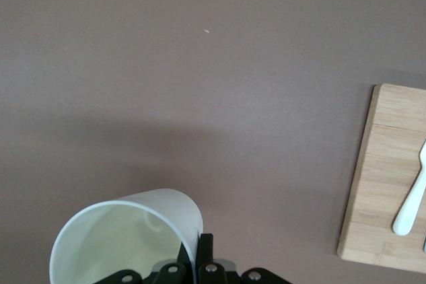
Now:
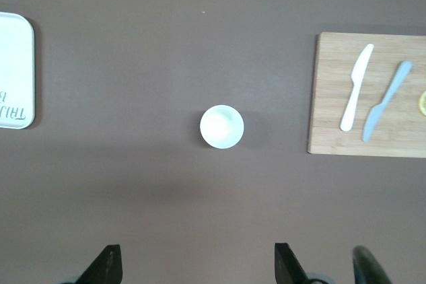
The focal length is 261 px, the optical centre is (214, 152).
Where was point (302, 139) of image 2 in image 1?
[331, 235]
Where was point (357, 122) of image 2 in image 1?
[419, 224]
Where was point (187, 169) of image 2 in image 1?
hidden
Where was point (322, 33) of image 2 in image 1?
[382, 85]
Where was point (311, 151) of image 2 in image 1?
[343, 257]
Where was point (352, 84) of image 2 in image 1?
[420, 166]
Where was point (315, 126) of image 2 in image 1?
[354, 221]
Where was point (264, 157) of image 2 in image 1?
[270, 254]
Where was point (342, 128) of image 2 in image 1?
[395, 229]
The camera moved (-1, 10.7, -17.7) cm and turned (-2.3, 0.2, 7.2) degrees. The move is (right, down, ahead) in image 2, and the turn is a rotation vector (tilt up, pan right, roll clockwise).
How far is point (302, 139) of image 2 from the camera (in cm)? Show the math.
In image 1: (331, 235)
Lens distortion: small
With the camera's turn undone = (331, 235) rotated by (2.3, -0.2, -7.2) degrees = (337, 209)
Parallax in y = 209 - 139 = 70 px
Pixels from centre = 209 - 152 = 57 px
Depth = (focal length * move down - pixels from centre * move ahead) / parallax = (261 * 10.7 - 57 * (-17.7)) / 70 = (2792.7 - (-1008.9)) / 70 = 3801.6 / 70 = 54.3 cm
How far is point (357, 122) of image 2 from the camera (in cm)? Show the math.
In image 1: (419, 224)
Lens distortion: small
With the camera's turn undone = (419, 224) rotated by (2.3, -0.2, -7.2) degrees = (423, 187)
Parallax in x = 423 - 357 = 66 px
Pixels from centre = 423 - 214 = 209 px
Depth = (focal length * move right - pixels from centre * move ahead) / parallax = (261 * (-1) - 209 * (-17.7)) / 66 = (-261 - (-3699.3)) / 66 = 3438.3 / 66 = 52.1 cm
